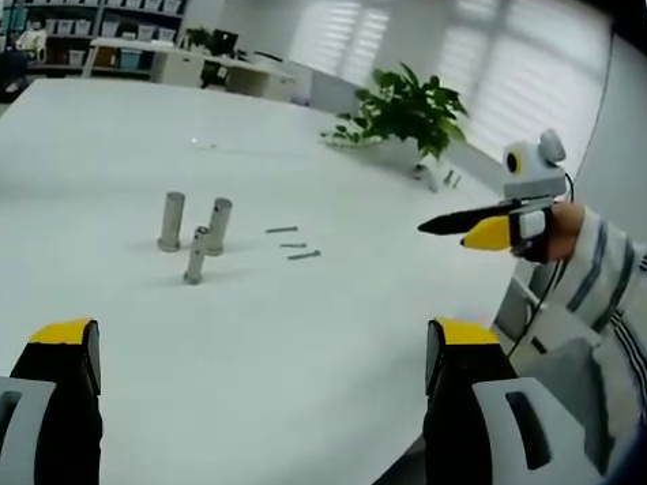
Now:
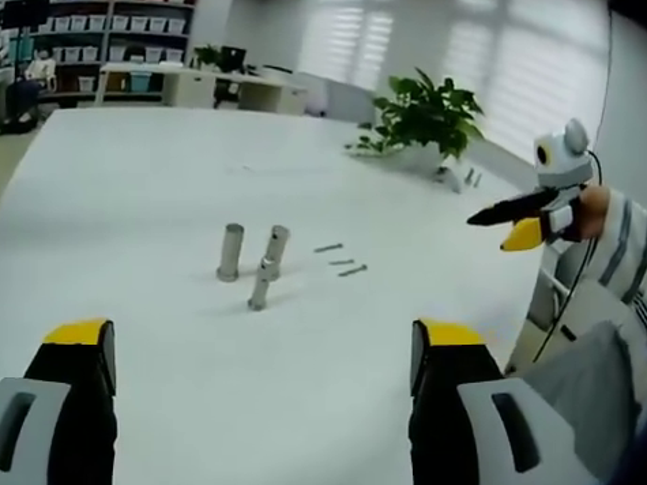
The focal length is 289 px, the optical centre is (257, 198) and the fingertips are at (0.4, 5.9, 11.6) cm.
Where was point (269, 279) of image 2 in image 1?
[205, 252]
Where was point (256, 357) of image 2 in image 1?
[184, 332]
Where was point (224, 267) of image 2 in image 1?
[165, 237]
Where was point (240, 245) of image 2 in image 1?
[181, 215]
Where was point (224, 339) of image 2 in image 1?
[153, 310]
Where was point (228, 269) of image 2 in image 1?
[169, 239]
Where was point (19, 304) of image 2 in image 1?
out of view
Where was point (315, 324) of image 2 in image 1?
[252, 305]
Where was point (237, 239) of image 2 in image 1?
[178, 208]
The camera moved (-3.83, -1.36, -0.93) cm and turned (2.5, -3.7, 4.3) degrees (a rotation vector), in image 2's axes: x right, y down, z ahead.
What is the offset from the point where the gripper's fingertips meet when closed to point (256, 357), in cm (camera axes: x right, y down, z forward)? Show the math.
Same point in image 1: (184, 332)
Lens distortion: too large to triangulate
Depth by eye: about 23.0 cm
Right of the camera: about -0.1 cm
Down from the camera: about 14.2 cm
Offset = (right, down, depth) - fingertips = (-0.1, 14.2, 23.0) - (0.4, 5.9, 11.6) = (-0.5, 8.3, 11.4) cm
Would the fingertips close on that exact spot? no
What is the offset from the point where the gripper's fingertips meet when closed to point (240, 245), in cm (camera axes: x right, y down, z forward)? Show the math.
Same point in image 1: (181, 215)
Lens distortion: small
Corrected for the turn = (181, 215) rotated by (-2.5, 3.7, -4.3) degrees = (202, 232)
Shift in x = 202 - 240 = -38 px
Pixels from centre = 202 - 257 = -55 px
Depth = (focal length * move right - pixels from centre * move ahead) / shift = (289 * (-3.83) - (-55) * (-0.93)) / (-38) = (-1106.87 - 51.15) / (-38) = -1158.02 / (-38) = 30.5 cm
Right of the camera = (x - centre x) * depth / focal length = (240 - 257) * 30.5 / 289 = -1.8 cm
Down from the camera = (y - centre y) * depth / focal length = (245 - 198) * 30.5 / 289 = 5.0 cm
Offset = (right, down, depth) - fingertips = (-1.8, 5.0, 30.5) - (0.4, 5.9, 11.6) = (-2.2, -0.9, 18.9) cm
Would the fingertips close on that exact spot? no
